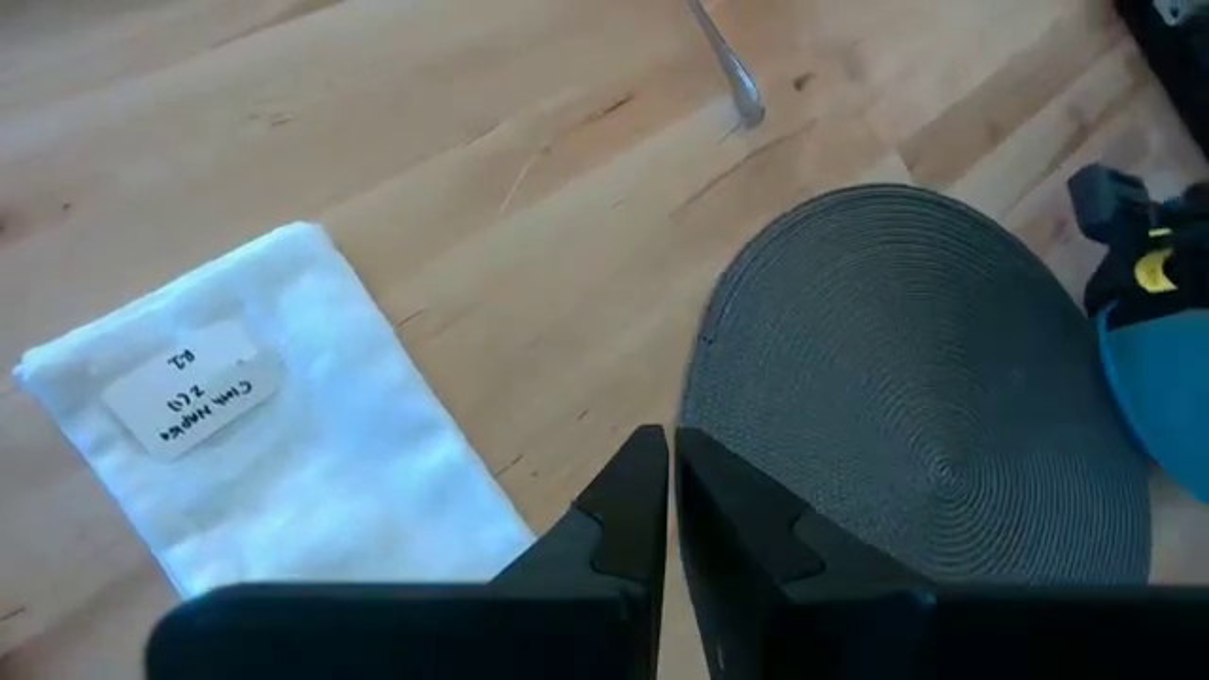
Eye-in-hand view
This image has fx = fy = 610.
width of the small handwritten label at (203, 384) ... 36 millimeters
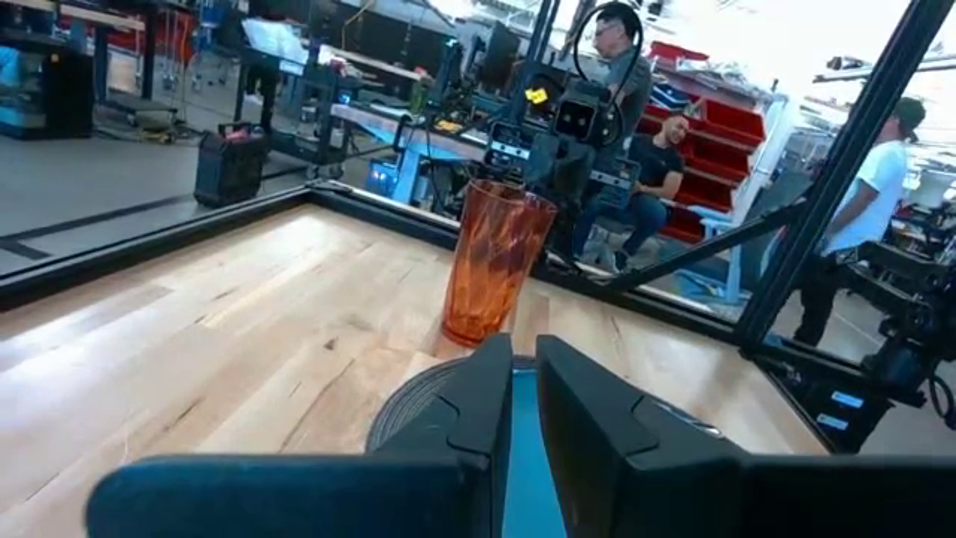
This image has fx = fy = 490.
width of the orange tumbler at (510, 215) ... 76 millimeters
